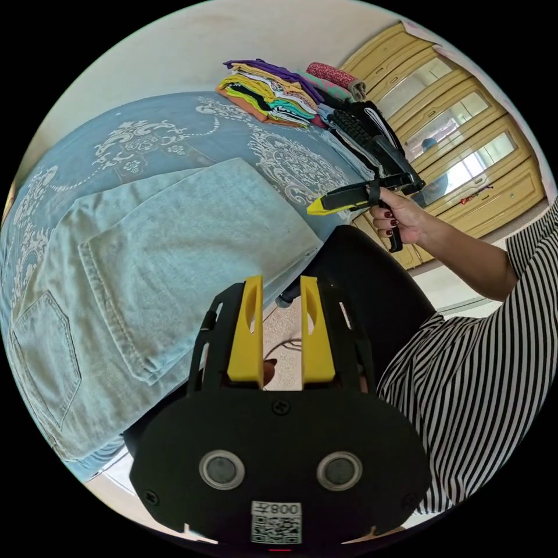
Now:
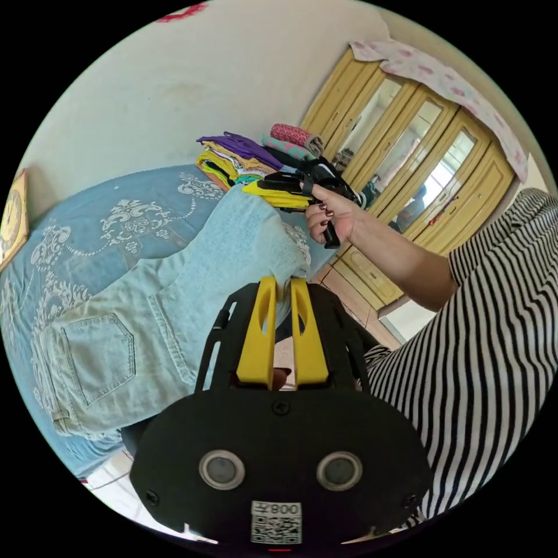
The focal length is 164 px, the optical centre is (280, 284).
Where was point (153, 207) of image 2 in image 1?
[164, 125]
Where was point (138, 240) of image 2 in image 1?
[141, 158]
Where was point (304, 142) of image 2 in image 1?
[348, 84]
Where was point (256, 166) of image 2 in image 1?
[298, 92]
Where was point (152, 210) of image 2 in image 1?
[163, 127]
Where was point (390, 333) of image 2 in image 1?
hidden
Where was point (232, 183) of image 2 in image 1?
[266, 106]
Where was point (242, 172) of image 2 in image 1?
[280, 95]
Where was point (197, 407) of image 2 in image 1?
on the gripper
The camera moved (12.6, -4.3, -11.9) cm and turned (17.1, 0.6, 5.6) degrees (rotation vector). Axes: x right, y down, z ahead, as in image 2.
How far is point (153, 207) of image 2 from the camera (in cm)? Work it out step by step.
Match in image 1: (164, 125)
Lens distortion: too large to triangulate
Depth ≈ 54.9 cm
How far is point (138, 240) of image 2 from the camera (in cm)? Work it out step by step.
Match in image 1: (141, 158)
Lens distortion: too large to triangulate
Depth ≈ 43.7 cm
